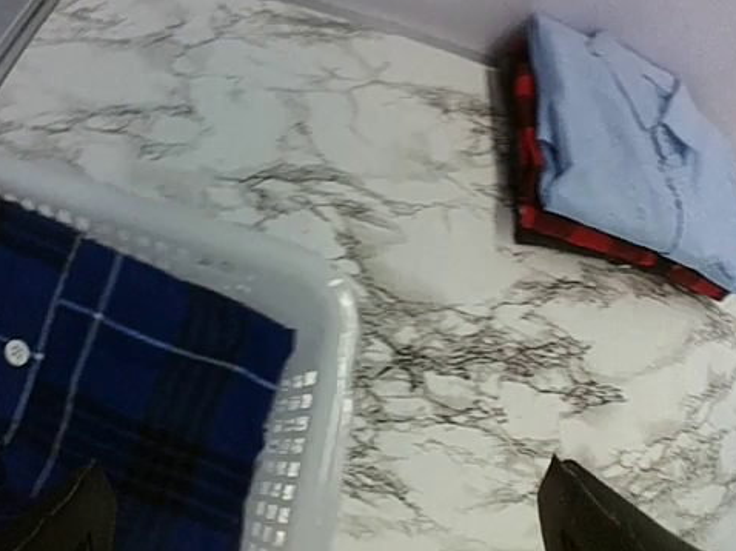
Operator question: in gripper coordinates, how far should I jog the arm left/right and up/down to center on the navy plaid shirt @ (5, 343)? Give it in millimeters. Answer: It's 151 mm to the left and 49 mm down in the gripper's frame.
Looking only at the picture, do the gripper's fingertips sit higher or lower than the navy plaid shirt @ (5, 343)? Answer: The gripper's fingertips are lower in the picture.
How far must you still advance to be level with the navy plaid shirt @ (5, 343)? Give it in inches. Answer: About 4.2 in, forward only.
